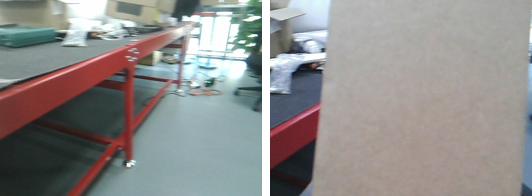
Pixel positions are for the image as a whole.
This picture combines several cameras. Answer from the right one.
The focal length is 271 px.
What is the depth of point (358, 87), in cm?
7.2
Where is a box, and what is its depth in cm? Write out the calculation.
Position in the image: (418, 130)
Endpoints: (319, 119), (524, 128)
Size in pixels = sqrt((524 - 319)^2 + (128 - 119)^2) = 205 px
True size: about 5.3 cm
Distance from the camera = focal length * true size / size in pixels = 271 * 5.3 / 205 = 7.0 cm
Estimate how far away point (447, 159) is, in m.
0.071
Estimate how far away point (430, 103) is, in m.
0.071
